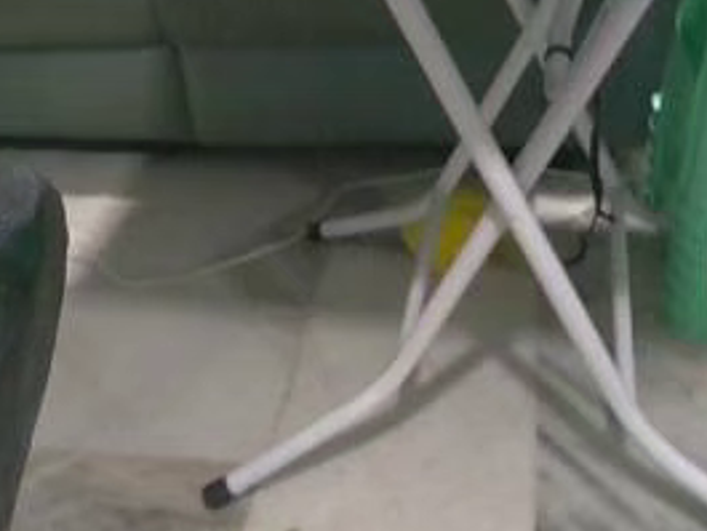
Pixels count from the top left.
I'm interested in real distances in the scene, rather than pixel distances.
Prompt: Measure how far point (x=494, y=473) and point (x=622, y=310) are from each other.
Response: 21.3 cm

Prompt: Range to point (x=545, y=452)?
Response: 116.5 cm

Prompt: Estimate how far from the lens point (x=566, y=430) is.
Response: 118.8 cm

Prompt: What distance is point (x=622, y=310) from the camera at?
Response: 112.8 cm

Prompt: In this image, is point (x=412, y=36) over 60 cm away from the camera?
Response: yes

